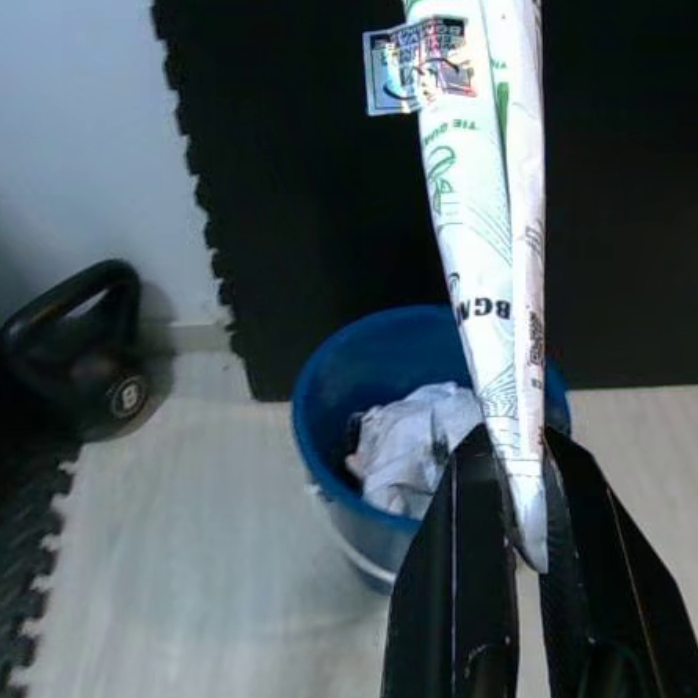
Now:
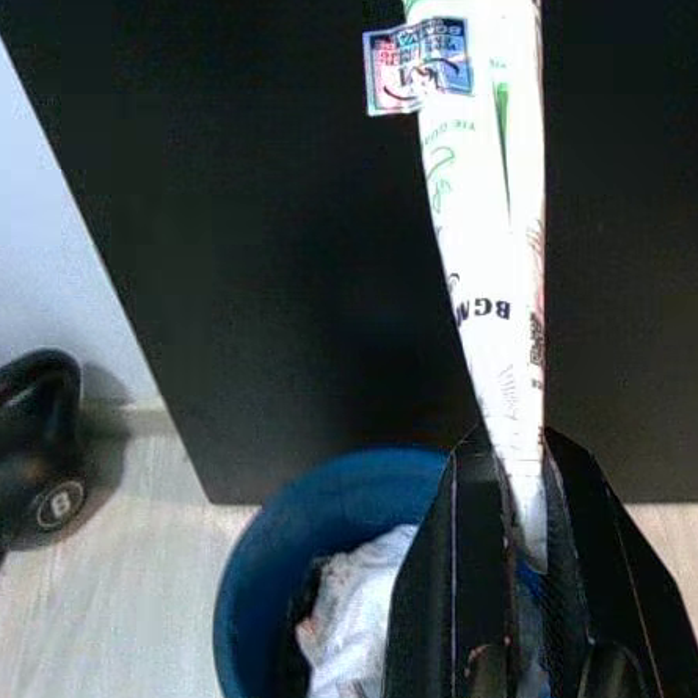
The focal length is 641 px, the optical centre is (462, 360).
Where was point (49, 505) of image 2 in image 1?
[120, 396]
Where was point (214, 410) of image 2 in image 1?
[265, 295]
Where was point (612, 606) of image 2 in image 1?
on the gripper
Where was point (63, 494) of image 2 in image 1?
[132, 387]
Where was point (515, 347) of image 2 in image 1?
moved
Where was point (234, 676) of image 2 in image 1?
[315, 461]
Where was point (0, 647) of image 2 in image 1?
[89, 513]
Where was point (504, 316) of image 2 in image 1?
moved
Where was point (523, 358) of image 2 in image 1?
moved
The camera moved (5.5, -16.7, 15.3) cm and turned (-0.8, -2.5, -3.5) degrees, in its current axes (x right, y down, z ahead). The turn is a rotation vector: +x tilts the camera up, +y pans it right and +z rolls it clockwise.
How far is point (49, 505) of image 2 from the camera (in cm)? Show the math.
In image 1: (120, 396)
Lens distortion: small
Corrected for the turn = (120, 396) rotated by (0.8, 2.5, 3.5) degrees = (154, 367)
Disparity in y = 367 - 505 = -138 px
Pixels from centre = 367 - 360 = 7 px
Depth = (focal length · move down - pixels from centre · move ahead) / disparity = (641 · (-16.7) - 7 · 15.3) / (-138) = (-10704.7 - 107.1) / (-138) = -10811.8 / (-138) = 78.3 cm
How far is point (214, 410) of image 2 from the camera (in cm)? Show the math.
In image 1: (265, 295)
Lens distortion: small
Corrected for the turn = (265, 295) rotated by (0.8, 2.5, 3.5) degrees = (299, 276)
Disparity in y = 276 - 410 = -134 px
Pixels from centre = 276 - 360 = -84 px
Depth = (focal length · move down - pixels from centre · move ahead) / disparity = (641 · (-16.7) - (-84) · 15.3) / (-134) = (-10704.7 - (-1285.2)) / (-134) = -9419.5 / (-134) = 70.3 cm
